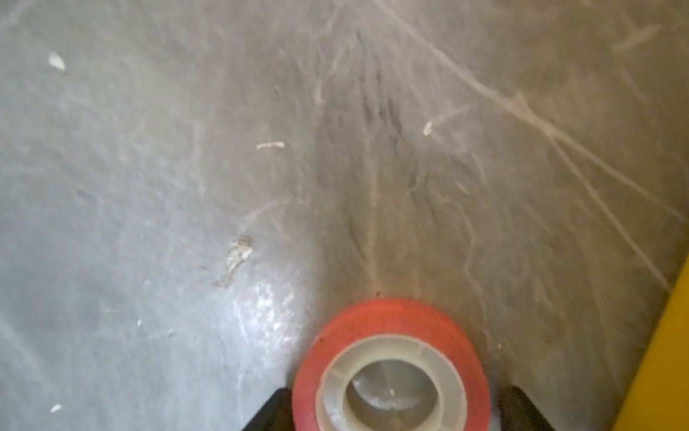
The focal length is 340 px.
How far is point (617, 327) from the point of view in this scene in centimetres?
7.5

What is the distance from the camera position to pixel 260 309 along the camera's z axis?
8.9 cm

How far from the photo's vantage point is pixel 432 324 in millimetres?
78

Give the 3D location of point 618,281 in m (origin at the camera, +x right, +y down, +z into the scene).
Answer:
(0.066, 0.015, 0.073)

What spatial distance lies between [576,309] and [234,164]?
89mm

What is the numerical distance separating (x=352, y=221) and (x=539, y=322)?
0.052 metres

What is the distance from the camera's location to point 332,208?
0.082 meters

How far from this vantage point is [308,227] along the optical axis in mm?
84

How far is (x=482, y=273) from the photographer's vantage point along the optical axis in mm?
78

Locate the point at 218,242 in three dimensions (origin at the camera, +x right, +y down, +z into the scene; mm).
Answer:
(-30, 6, 88)

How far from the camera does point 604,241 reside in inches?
2.86

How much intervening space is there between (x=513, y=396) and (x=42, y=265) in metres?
0.123

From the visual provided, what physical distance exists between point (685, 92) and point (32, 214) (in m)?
0.156

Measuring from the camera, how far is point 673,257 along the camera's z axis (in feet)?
0.231

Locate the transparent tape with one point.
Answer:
[400, 313]
